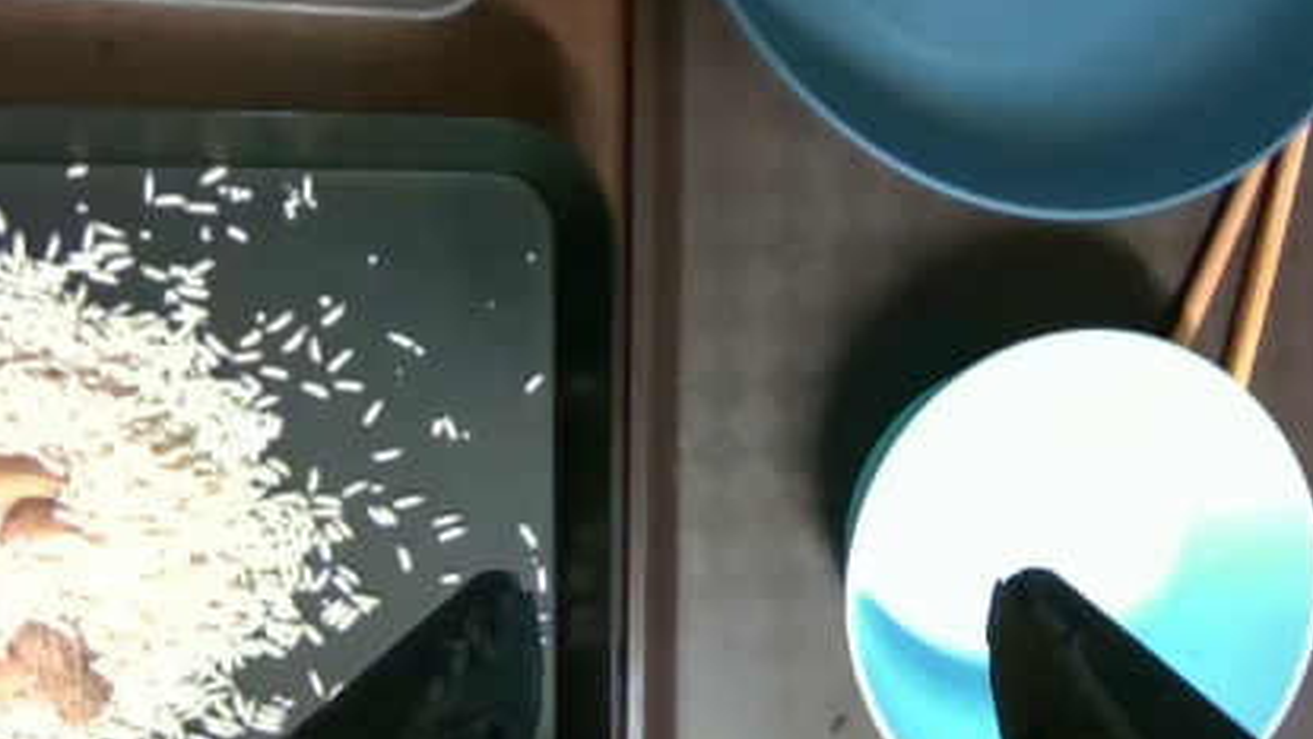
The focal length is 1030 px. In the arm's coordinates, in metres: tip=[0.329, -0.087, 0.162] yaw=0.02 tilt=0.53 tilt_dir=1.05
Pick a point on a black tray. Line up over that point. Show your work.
Black tray: pixel (464, 198)
Where the gripper would land: (556, 388)
Error right in the image ~ -0.022 m
Error up in the image ~ 0.046 m
Image right, in the arm's axes = (cos(yaw), sin(yaw)) = (cos(0.02), sin(0.02)) = (1.000, 0.020)
Image up, in the arm's axes = (-sin(yaw), cos(yaw)) = (-0.020, 1.000)
Move = error right * image right + error up * image up = -0.022 * (1.000, 0.020) + 0.046 * (-0.020, 1.000) = (-0.023, 0.046) m
New position = tip + move = (0.329, -0.087) + (-0.023, 0.046) = (0.306, -0.041) m
Length of the move = sqrt((-0.023)**2 + 0.046**2) = 0.051 m
Lined up already (within 0.02 m)? 0.051 >= 0.02, so no
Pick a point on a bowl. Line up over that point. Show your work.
Bowl: pixel (1089, 461)
Where the gripper would land: (556, 388)
Error right in the image ~ 0.145 m
Error up in the image ~ -0.023 m
Image right, in the arm's axes = (cos(yaw), sin(yaw)) = (cos(0.02), sin(0.02)) = (1.000, 0.020)
Image up, in the arm's axes = (-sin(yaw), cos(yaw)) = (-0.020, 1.000)
Move = error right * image right + error up * image up = 0.145 * (1.000, 0.020) + (-0.023) * (-0.020, 1.000) = (0.145, -0.020) m
New position = tip + move = (0.329, -0.087) + (0.145, -0.020) = (0.474, -0.107) m
Length of the move = sqrt(0.145**2 + (-0.020)**2) = 0.146 m
Lined up already (within 0.02 m)? 0.146 >= 0.02, so no
